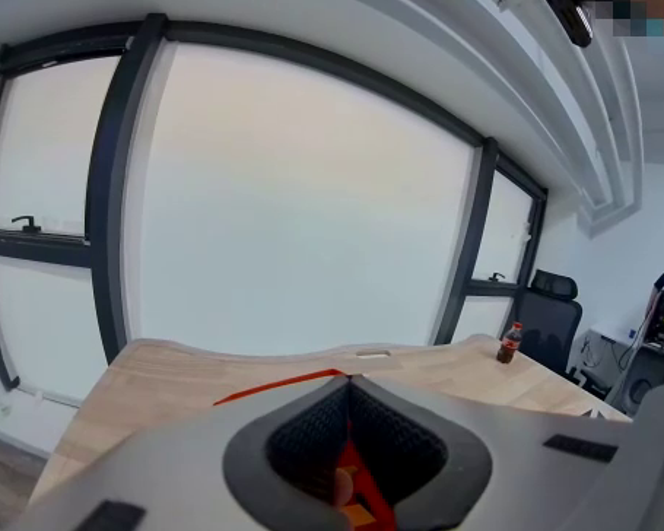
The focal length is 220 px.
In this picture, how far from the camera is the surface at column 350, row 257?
Roughly 0.960 metres.

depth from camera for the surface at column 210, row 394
Roughly 0.383 metres from the viewpoint.

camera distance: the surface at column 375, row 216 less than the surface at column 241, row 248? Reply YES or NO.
NO

